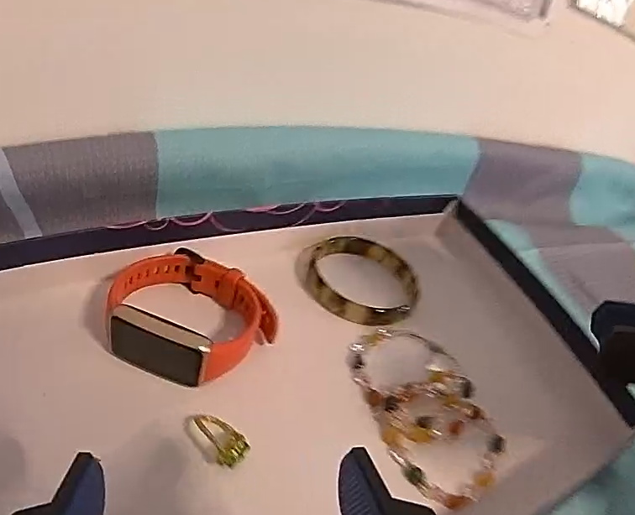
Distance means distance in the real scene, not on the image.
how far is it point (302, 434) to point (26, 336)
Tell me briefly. The Euclidean distance from point (302, 434) to point (26, 336) measures 4.9 inches.
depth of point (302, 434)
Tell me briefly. Looking through the camera, point (302, 434) is about 7.7 inches away.
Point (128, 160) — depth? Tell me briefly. The camera is separated from point (128, 160) by 10.4 inches.
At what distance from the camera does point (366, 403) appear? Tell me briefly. The camera sees point (366, 403) at a depth of 8.5 inches.
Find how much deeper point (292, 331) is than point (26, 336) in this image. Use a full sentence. The depth offset of point (292, 331) relative to point (26, 336) is 1.7 inches.
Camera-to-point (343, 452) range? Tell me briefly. The depth of point (343, 452) is 7.6 inches.
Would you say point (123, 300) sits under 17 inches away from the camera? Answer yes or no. Yes.
